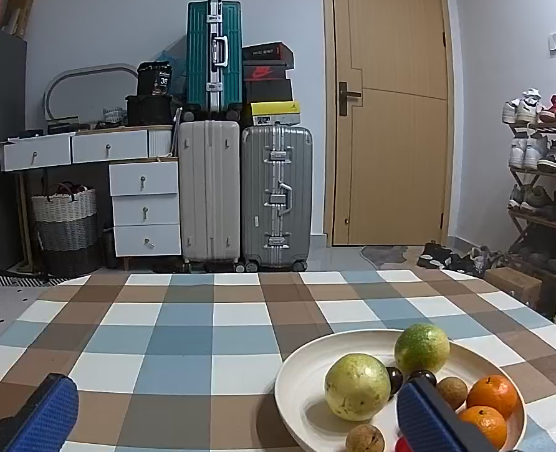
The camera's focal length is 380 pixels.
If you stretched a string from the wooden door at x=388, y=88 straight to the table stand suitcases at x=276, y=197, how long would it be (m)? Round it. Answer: 1.2
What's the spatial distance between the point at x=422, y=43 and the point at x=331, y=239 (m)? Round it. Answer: 1.6
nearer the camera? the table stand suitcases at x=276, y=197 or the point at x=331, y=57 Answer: table stand suitcases at x=276, y=197
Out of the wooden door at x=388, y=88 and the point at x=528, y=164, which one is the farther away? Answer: wooden door at x=388, y=88
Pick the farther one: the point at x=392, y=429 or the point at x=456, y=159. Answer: point at x=456, y=159
